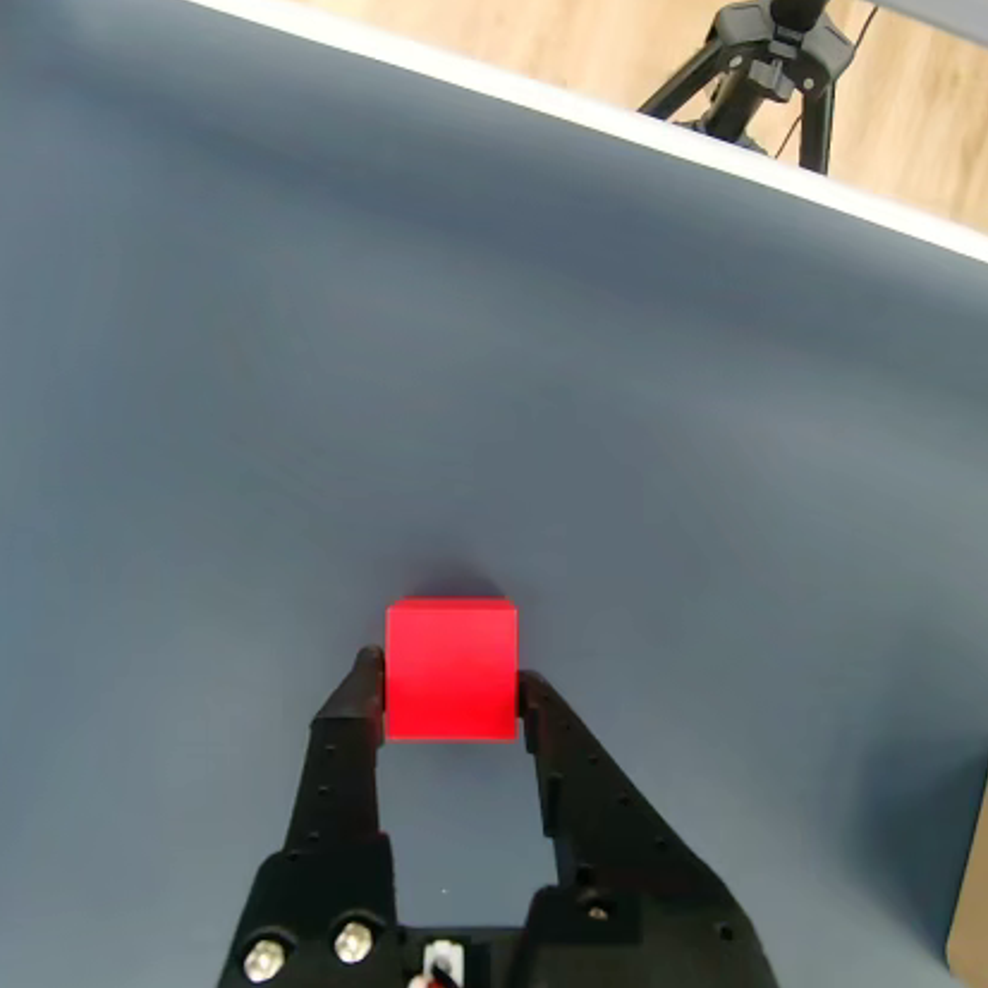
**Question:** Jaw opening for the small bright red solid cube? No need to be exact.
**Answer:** 3 cm.

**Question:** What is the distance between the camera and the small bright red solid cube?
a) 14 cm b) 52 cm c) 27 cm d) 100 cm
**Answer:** a

